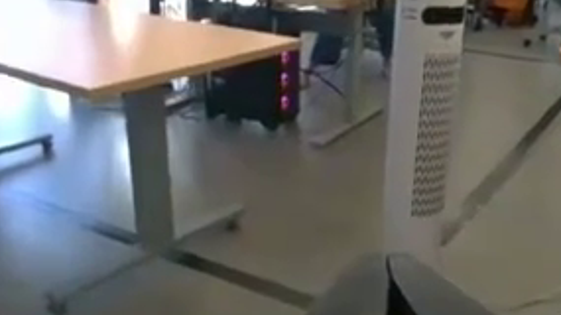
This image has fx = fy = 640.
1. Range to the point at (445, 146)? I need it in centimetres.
161.7cm
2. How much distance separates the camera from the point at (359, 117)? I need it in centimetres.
335.4cm
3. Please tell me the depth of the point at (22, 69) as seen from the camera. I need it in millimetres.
1583mm
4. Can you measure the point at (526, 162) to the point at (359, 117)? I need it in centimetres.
89.6cm
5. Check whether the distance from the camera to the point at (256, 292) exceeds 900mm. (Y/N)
Y
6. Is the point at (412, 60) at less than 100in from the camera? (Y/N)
Y
